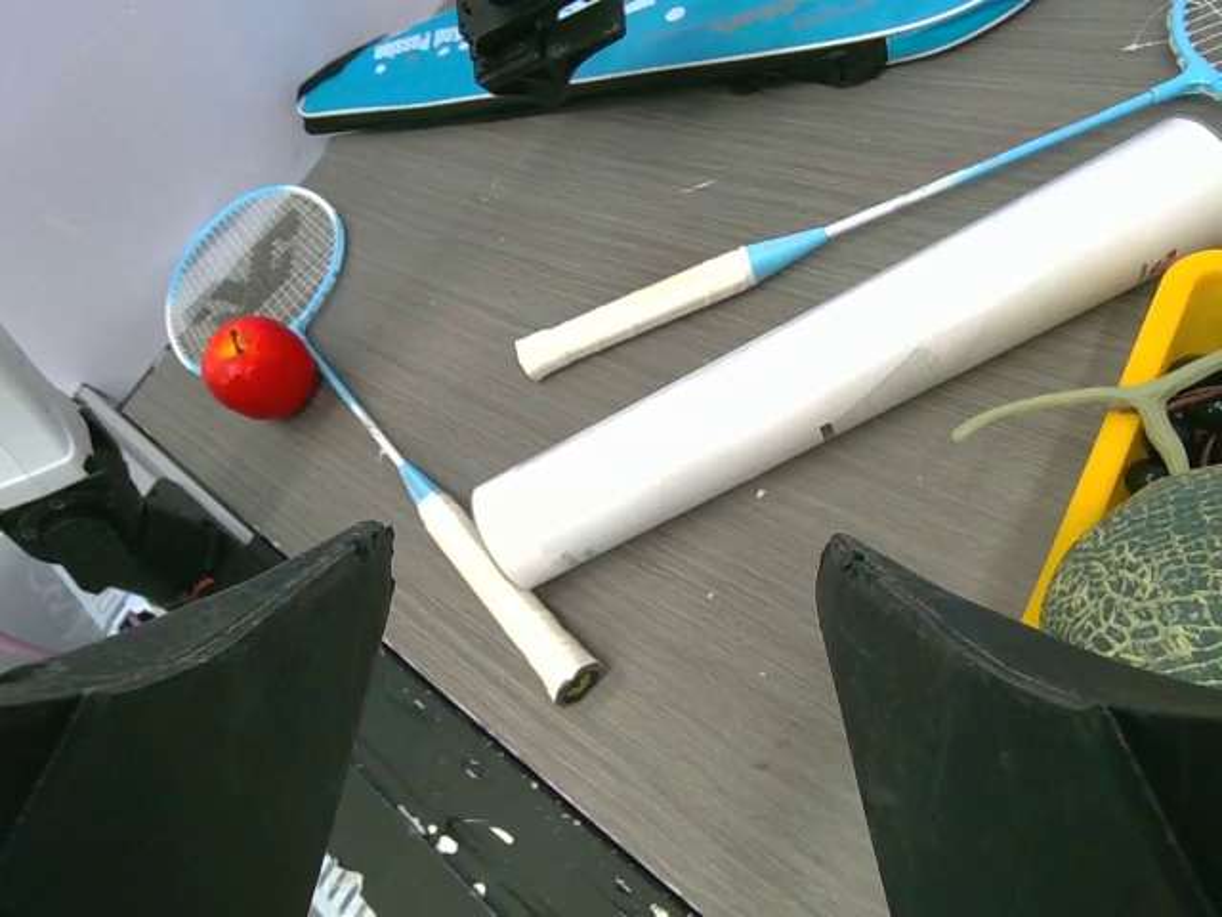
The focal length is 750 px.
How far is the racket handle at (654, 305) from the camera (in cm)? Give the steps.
True size ≈ 15.8 cm
Endpoints: (519, 363), (749, 265)
Size in the image = sqrt((749 - 519)^2 + (363 - 265)^2) = 250 px
Distance from the camera = focal length * true size / size in the image = 750 * 15.8 / 250 = 47.4 cm
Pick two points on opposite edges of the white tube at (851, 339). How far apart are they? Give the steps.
True size ≈ 6.3 cm
Endpoints: (832, 300), (887, 409)
Size in the image = sqrt((887 - 832)^2 + (409 - 300)^2) = 122 px
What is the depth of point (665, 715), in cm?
37.9
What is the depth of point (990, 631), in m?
0.09
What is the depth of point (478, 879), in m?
0.38
